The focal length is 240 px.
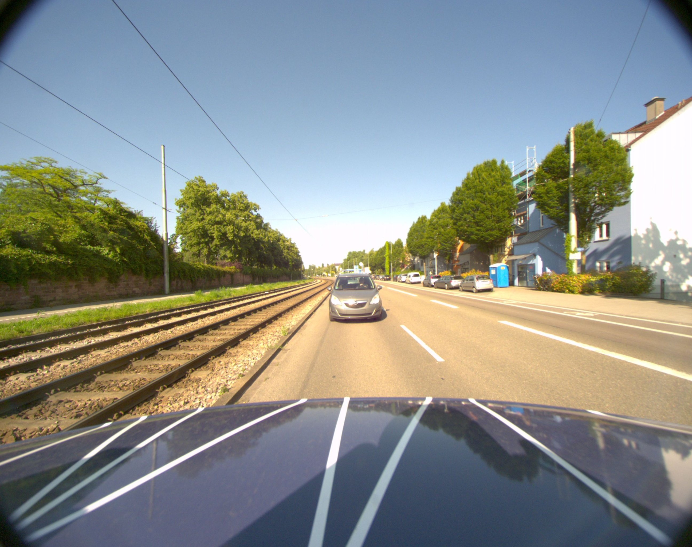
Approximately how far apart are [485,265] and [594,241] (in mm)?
13279

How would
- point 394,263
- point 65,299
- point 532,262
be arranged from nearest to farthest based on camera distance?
1. point 65,299
2. point 532,262
3. point 394,263

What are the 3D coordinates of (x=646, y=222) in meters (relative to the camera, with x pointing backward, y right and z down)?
(-15.58, 19.17, -3.44)

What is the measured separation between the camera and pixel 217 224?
34447 mm

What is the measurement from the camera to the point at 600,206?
14611 mm

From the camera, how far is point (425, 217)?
4769cm

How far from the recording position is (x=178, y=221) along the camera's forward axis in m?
39.6

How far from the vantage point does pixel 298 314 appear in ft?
34.5

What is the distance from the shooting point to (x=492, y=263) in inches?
1055

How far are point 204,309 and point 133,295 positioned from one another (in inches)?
333

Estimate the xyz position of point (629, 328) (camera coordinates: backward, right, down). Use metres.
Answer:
(-7.11, 8.24, 1.52)

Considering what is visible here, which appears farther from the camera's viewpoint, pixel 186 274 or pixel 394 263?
pixel 394 263

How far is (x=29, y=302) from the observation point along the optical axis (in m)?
10.9

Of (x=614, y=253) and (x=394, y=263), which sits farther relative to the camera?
(x=394, y=263)

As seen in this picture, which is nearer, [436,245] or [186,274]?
[186,274]

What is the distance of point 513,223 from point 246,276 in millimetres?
34959

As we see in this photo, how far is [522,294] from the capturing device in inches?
692

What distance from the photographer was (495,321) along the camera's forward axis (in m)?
7.81

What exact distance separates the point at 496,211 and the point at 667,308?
50.0 ft

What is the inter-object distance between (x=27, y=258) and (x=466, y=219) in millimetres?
30640

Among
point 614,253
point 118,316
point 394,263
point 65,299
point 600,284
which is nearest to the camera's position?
point 118,316

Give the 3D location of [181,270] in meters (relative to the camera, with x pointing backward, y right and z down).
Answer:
(-21.16, -14.44, -0.50)

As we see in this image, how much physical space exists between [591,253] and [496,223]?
810 cm
